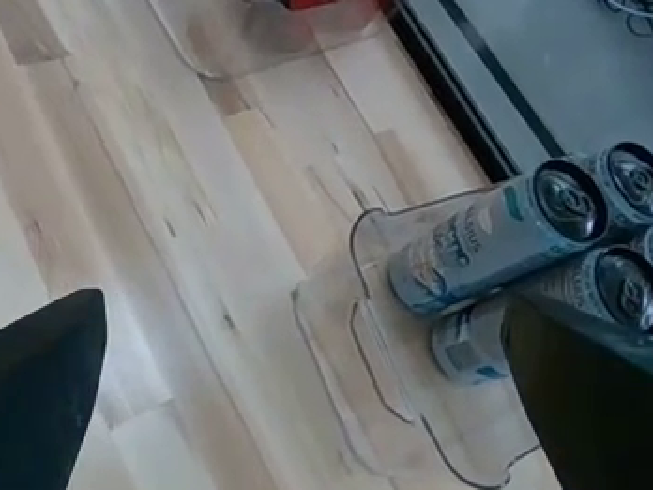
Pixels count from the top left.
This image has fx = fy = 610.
Input: How far from the camera would you say the spot at pixel (385,261) is? (Unit: metres) Leave out the unit.
Output: 0.499
Input: Estimate the camera's range to the spot at pixel (134,269). (Unit: metres) Leave out the unit.
Output: 0.402
Input: Tell me: the spot at pixel (507,267) or the spot at pixel (254,181), which is nearer the camera?
Output: spot at pixel (507,267)
Input: Can you tell me which is farther away, the spot at pixel (593,117) or the spot at pixel (608,267)?
Output: spot at pixel (593,117)
Input: Give an estimate of the distance between the spot at pixel (507,267) and the spot at pixel (12,6). (Unit: metres) Leave out the unit.
Output: 0.401
